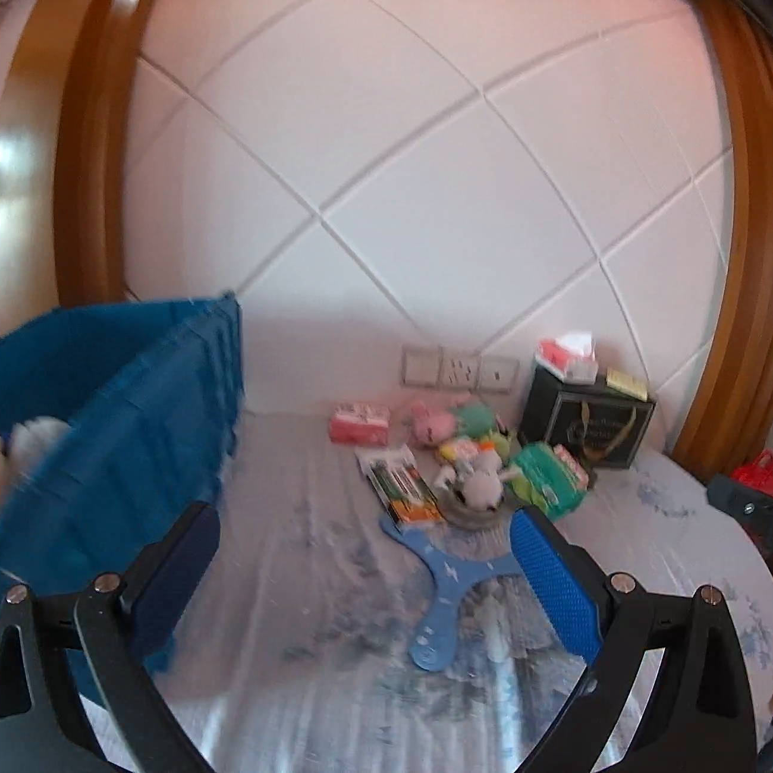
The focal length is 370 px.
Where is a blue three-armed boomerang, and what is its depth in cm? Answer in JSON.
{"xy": [445, 577], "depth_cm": 44.9}
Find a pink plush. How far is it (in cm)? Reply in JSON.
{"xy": [431, 419], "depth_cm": 69.6}
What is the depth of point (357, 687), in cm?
31.4
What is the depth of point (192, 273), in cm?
67.0
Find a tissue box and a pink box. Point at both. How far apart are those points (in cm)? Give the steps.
Tissue box: at (567, 357), depth ≈ 61.1 cm
Pink box: at (360, 421), depth ≈ 71.5 cm
Offset in the image plane ≈ 41.1 cm
Depth offset = 71.5 - 61.1 = 10.4 cm
Straight-line distance = √(offset in the image plane² + depth offset²) = √(41.1² + 10.4²) = 42.4 cm
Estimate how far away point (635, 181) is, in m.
0.512
